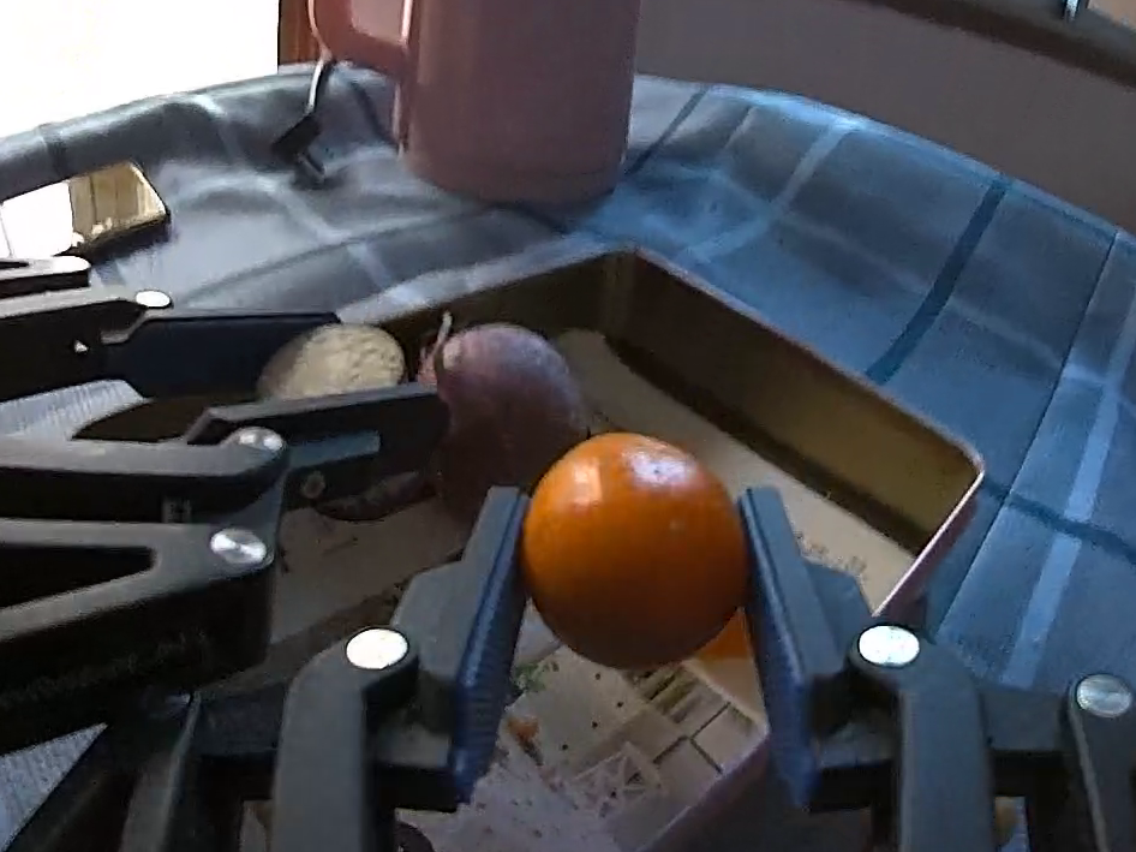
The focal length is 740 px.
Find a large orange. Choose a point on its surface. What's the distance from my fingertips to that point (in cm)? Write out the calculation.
Where the fingertips would meet: at (632, 524), depth: about 12.9 cm
Large orange: at (632, 537), depth: about 9.6 cm
Ahead = object depth - fingertip depth = 9.6 - 12.9 = -3.3 cm
Right of the fingertips: about 0.0 cm
Down from the fingertips: about -0.7 cm
Distance = sqrt(ahead^2 + right^2 + down^2) = sqrt((-3.3)^2 + 0.0^2 + (-0.7)^2) = 3.4 cm
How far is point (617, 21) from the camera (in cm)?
37.3
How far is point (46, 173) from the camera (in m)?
0.303
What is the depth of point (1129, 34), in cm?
157.3
